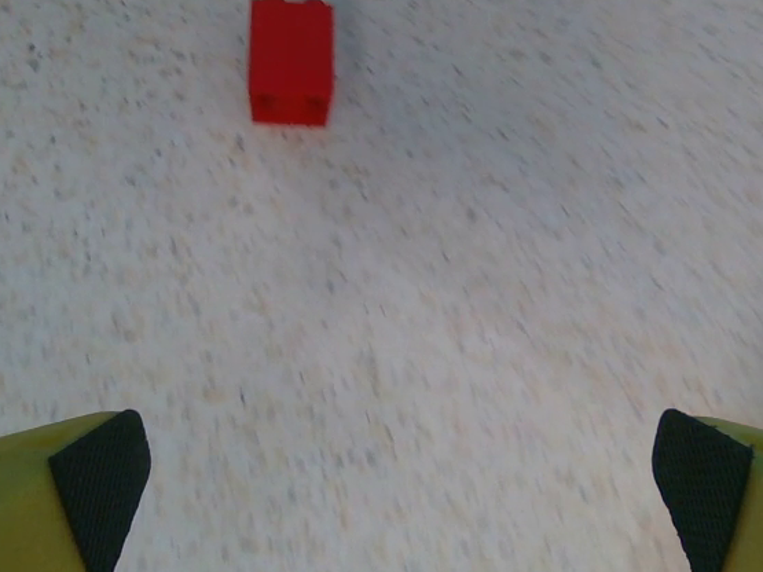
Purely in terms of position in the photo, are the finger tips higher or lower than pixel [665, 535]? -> Higher.
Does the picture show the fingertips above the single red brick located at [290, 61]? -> Nope.
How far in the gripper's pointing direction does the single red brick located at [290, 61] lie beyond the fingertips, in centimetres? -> 14.1 centimetres.
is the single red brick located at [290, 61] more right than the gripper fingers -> Nope.
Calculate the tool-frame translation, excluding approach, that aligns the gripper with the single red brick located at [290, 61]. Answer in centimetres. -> 4.3 centimetres to the left, 4.3 centimetres up.
